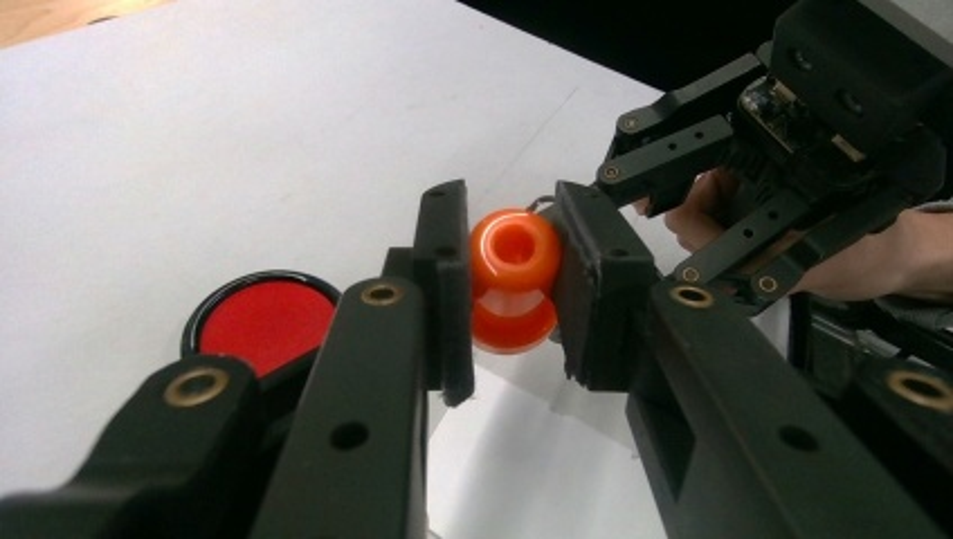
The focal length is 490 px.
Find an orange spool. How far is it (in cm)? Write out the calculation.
Pixel: (513, 241)
Edge pixels: (515, 209), (515, 353)
Span in the image = 353 - 209 = 144 px
Physical span ≈ 3.1 cm
Distance from the camera = focal length · physical span / span in the image = 490 · 3.1 / 144 = 10.5 cm
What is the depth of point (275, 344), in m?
0.201
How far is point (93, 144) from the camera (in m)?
0.262
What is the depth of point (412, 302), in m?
0.074
